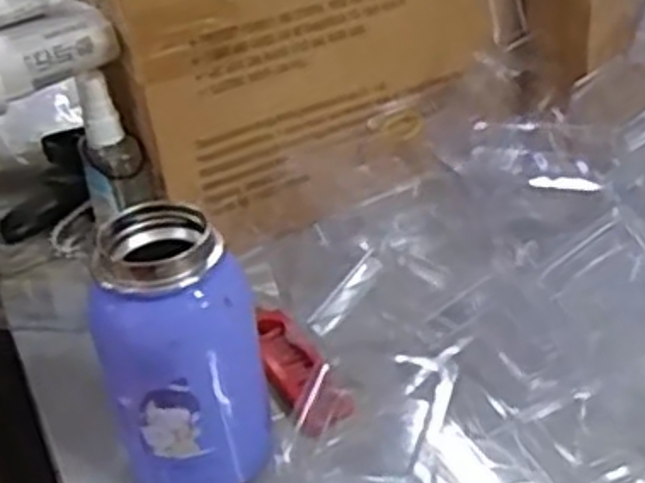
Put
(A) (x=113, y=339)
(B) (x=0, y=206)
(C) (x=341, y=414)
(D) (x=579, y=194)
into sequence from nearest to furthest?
(A) (x=113, y=339) → (C) (x=341, y=414) → (D) (x=579, y=194) → (B) (x=0, y=206)

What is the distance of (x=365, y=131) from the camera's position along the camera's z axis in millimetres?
703

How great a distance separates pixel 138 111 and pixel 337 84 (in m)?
0.135

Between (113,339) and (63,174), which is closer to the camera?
(113,339)

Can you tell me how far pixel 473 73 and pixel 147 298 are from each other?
1.157 ft

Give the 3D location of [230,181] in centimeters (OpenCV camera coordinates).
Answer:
(-6.1, -4.1, 67.8)

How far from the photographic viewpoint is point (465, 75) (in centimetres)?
70.9

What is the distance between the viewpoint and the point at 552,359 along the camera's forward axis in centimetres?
53.8

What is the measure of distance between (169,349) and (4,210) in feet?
1.270

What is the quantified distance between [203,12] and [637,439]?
1.151 feet

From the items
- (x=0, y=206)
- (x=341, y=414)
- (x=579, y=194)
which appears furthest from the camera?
(x=0, y=206)

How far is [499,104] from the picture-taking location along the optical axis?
2.372ft

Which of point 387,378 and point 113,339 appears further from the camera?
point 387,378

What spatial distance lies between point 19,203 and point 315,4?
0.298 metres

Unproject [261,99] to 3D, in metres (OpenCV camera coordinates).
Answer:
(-0.040, -0.093, 0.657)

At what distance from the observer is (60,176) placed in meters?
0.813

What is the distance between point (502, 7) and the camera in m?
0.693

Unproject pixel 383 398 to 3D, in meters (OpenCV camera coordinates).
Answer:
(0.033, 0.083, 0.526)

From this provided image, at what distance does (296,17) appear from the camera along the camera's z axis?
638 mm

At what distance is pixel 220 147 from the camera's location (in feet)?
2.169

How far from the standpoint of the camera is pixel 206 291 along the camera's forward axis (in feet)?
1.488

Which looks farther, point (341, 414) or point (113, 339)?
point (341, 414)

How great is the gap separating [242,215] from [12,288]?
0.556 feet
